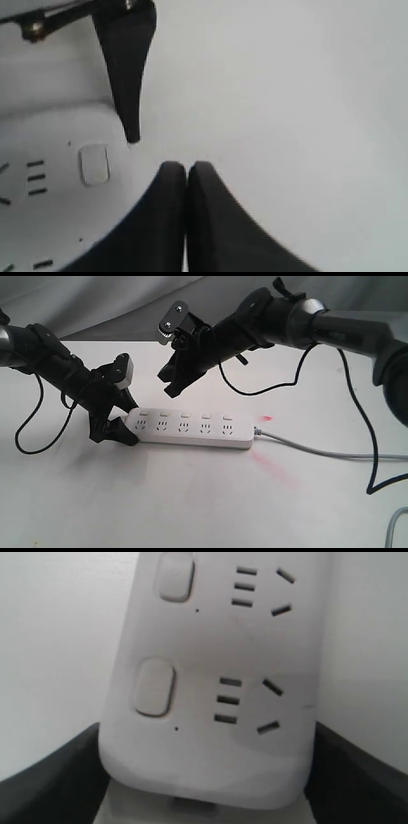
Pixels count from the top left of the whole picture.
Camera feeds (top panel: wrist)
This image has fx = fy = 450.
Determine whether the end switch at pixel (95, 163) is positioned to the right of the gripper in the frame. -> no
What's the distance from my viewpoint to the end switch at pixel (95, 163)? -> The z-distance from the camera to the end switch at pixel (95, 163) is 21 cm.
